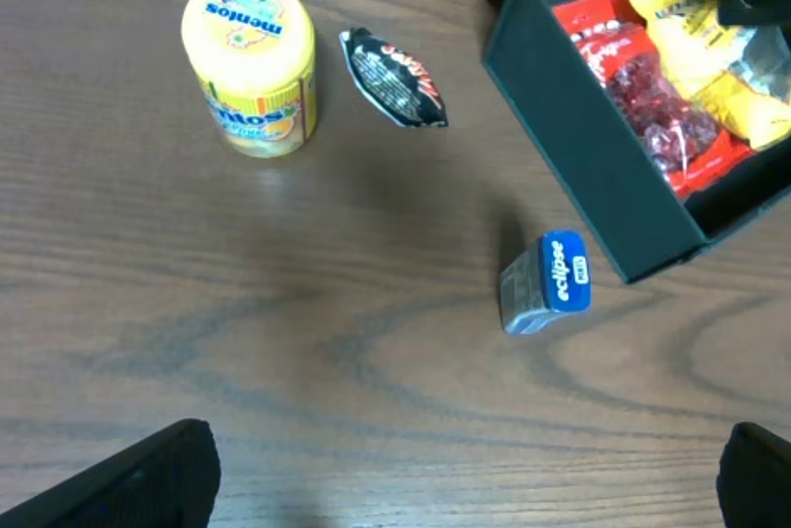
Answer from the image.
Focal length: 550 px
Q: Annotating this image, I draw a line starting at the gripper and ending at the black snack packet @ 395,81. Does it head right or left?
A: Left.
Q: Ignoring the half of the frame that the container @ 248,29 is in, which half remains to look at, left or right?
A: Right.
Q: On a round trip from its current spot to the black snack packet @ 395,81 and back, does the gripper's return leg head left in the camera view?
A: No.
